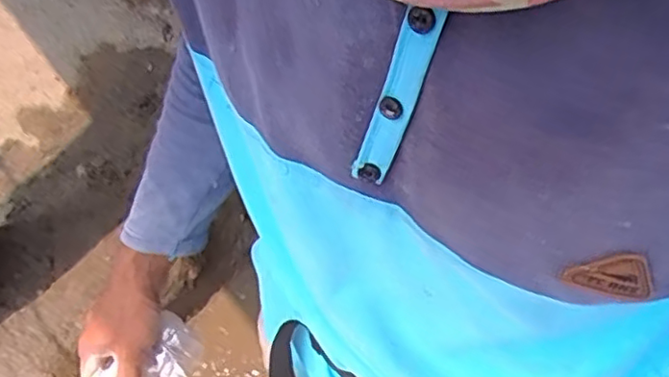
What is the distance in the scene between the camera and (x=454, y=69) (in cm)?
22.8

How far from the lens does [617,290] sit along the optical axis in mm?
258

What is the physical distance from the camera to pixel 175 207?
57.3 cm

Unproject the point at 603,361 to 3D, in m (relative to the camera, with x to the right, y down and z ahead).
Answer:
(0.166, 0.107, 0.388)

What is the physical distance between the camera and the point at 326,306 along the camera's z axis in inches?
15.26

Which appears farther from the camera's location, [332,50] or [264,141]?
[264,141]

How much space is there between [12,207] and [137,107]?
1.455 ft

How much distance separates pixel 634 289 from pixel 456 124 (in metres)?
0.102

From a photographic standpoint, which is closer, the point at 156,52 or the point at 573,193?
the point at 573,193

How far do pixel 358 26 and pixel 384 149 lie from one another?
5.7cm

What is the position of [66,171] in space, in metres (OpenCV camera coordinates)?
(-0.745, -0.046, 1.766)

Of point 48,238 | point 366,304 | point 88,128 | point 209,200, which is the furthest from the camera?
point 88,128

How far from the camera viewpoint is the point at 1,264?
1451mm

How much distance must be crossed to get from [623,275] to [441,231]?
0.079 meters

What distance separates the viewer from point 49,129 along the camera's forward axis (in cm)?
185.4

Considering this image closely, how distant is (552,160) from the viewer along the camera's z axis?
0.229 m

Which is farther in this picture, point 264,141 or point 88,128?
point 88,128

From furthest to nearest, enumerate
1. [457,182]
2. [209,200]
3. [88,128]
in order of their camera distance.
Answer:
[88,128]
[209,200]
[457,182]

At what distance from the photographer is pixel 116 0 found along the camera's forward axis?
2150mm

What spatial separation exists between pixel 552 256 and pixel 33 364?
1228 mm

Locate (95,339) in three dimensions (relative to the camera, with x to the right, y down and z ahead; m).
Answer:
(-0.225, 0.143, 0.593)

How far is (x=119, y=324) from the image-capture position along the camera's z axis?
1.910ft

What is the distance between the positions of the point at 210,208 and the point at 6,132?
1540 millimetres
